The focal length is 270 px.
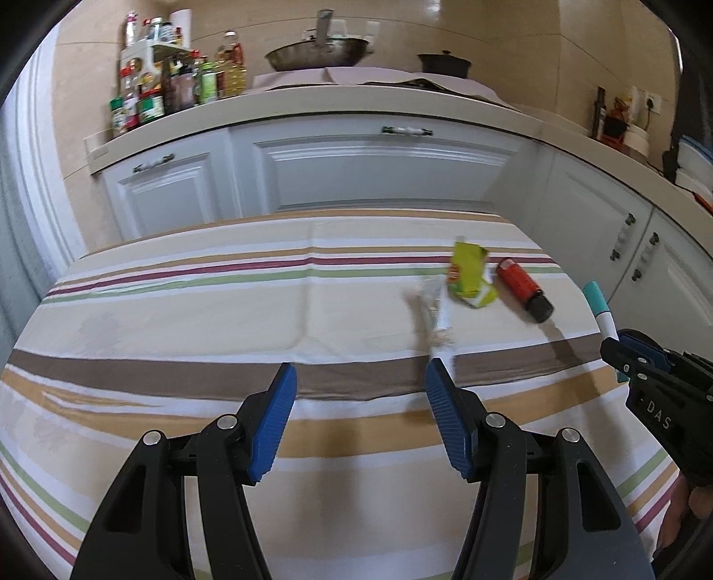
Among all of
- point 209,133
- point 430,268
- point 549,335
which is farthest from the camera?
point 209,133

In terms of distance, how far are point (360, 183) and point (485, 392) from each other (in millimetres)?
563

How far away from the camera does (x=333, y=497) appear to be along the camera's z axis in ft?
0.36

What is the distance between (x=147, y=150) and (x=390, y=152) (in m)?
0.57

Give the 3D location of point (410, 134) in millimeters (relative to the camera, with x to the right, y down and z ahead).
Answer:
(110, -362, 512)

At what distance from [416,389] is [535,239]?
0.75 m

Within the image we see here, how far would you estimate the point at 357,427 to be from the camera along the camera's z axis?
140 millimetres

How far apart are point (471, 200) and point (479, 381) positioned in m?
0.65

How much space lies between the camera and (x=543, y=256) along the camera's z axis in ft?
0.94

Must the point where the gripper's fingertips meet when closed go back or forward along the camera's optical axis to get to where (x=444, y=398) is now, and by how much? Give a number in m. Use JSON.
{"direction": "back", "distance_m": 0.038}

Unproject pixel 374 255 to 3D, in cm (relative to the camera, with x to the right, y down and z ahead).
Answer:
(1.4, -4.4, 26.9)

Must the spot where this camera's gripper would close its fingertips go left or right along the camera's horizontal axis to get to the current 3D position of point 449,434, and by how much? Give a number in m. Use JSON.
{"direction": "right", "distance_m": 0.031}

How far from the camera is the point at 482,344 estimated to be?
185 millimetres

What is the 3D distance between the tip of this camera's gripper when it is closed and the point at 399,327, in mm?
74

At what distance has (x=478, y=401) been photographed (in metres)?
0.09

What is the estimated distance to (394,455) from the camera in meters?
0.13

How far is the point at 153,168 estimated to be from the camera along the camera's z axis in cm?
44.6

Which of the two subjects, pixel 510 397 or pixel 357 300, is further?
pixel 357 300

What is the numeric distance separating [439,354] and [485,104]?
633 mm

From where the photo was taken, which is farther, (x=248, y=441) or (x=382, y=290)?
(x=382, y=290)

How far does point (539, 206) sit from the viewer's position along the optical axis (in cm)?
63.2

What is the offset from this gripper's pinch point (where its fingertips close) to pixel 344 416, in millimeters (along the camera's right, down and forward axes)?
(-9, 31, 15)

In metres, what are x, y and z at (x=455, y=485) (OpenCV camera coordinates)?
(0.050, 0.097, 0.113)

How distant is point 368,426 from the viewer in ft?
0.46

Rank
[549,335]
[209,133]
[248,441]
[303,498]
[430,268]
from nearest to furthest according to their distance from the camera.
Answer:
[248,441] < [303,498] < [549,335] < [430,268] < [209,133]

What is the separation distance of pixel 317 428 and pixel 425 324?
10.9 centimetres

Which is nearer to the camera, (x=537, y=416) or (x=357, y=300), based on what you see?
(x=537, y=416)
